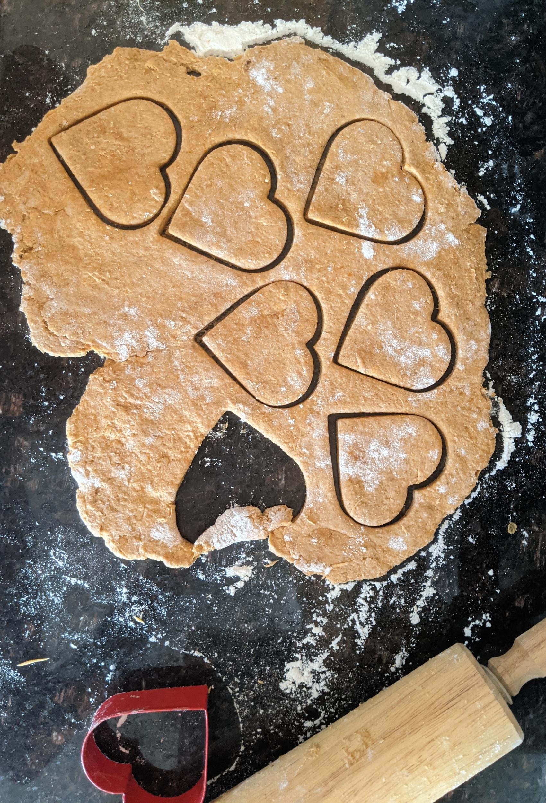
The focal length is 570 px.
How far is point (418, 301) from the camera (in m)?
0.327
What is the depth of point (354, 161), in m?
0.325
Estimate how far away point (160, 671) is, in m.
0.329
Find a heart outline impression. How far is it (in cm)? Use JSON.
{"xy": [160, 168], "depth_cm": 31.6}
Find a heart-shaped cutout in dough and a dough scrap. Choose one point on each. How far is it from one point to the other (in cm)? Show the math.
Heart-shaped cutout in dough: pixel (123, 161), depth ≈ 31.2 cm
Dough scrap: pixel (242, 527), depth ≈ 32.6 cm
Gap in the image plane ≈ 21.2 cm
Depth gap = 32.6 − 31.2 = 1.4 cm
Distance = √(gap in the image plane² + depth gap²) = √(21.2² + 1.4²) = 21.2 cm
